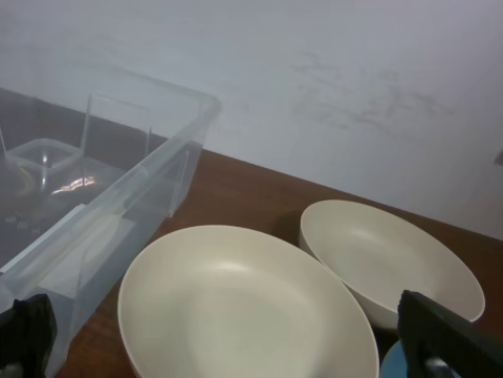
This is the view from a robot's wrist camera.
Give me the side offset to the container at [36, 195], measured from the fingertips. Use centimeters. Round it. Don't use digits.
twenty-two centimetres to the left
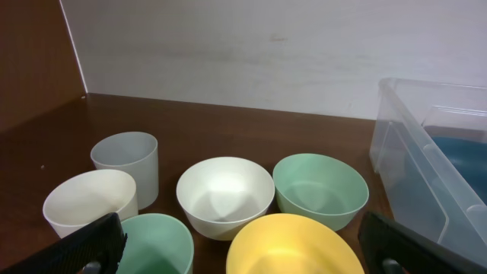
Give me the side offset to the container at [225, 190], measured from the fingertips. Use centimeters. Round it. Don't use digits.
three centimetres to the left
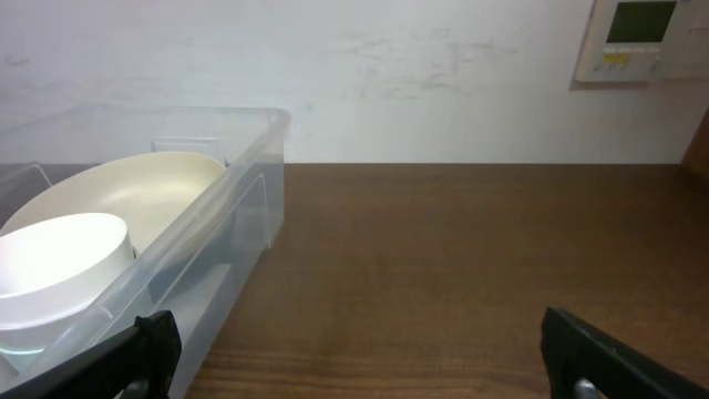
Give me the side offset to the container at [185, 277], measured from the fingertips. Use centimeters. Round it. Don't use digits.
eleven centimetres to the left
